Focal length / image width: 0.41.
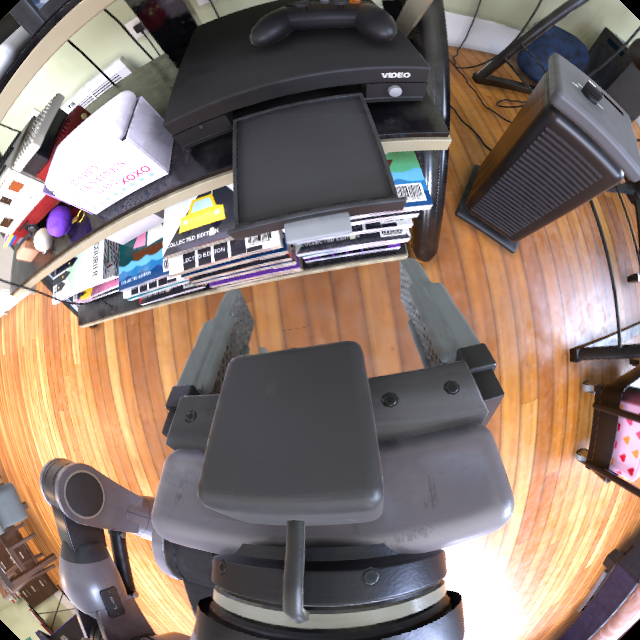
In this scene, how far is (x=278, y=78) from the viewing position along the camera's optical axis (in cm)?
16.7

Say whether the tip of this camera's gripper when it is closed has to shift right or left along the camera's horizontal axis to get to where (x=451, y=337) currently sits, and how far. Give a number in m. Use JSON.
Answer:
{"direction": "right", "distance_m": 0.048}

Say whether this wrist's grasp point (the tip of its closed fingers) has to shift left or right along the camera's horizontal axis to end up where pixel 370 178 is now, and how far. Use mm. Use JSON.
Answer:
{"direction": "right", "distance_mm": 40}

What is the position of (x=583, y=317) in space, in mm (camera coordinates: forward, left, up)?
(471, -730, 7)

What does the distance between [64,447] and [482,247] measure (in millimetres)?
1686

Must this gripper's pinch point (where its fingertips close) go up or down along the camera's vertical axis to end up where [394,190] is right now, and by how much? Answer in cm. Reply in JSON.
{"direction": "up", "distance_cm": 8.4}

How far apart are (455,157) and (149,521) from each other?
1088 millimetres

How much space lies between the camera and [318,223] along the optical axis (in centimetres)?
18.7

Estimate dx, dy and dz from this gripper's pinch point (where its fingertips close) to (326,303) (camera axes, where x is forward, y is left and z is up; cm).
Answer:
(40.1, -1.3, 1.8)

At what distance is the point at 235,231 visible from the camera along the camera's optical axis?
18.9cm

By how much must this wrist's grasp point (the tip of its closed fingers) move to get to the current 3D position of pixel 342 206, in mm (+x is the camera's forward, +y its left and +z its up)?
(21, -15, 66)

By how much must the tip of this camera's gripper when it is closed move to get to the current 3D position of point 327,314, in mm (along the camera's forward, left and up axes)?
(400, -15, -5)

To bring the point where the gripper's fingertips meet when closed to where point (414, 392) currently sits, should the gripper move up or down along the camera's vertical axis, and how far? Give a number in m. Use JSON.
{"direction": "down", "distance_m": 0.036}

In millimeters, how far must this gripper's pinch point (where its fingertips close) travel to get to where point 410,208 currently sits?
174

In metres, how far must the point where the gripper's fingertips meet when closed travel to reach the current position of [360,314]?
0.400

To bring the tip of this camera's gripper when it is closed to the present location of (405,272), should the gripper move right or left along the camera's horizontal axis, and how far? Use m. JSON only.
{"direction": "right", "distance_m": 0.045}

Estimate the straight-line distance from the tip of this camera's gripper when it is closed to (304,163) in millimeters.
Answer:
123

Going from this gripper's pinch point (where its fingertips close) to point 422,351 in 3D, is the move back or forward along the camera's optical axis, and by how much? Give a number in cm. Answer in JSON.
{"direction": "back", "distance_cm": 3.9}

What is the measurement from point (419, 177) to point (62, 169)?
40.1 centimetres

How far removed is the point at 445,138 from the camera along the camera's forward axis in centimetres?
21.0
